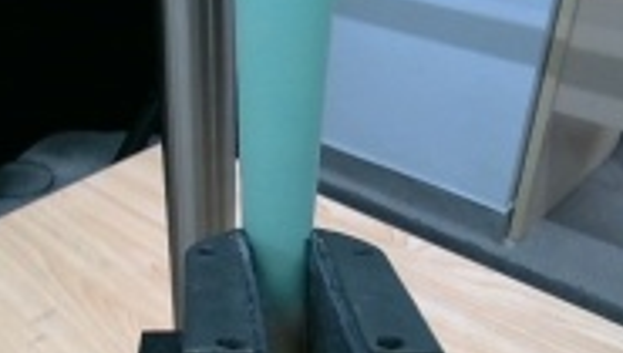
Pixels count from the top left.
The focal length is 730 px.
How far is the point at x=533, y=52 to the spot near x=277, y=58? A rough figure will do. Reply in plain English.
It's about 1.6m.
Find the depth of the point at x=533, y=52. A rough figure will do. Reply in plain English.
Depth: 1.6m.
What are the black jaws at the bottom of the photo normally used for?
They are normally used for gripping and holding objects.
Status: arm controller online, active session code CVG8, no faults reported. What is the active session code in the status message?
CVG8
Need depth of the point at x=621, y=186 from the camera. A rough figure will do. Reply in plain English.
Roughly 2.0m.
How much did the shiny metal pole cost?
I can't tell the pole's price from the photo.
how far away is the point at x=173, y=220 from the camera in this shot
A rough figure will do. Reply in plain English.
I'd say 0.2m.
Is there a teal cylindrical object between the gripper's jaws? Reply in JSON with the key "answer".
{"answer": "yes"}
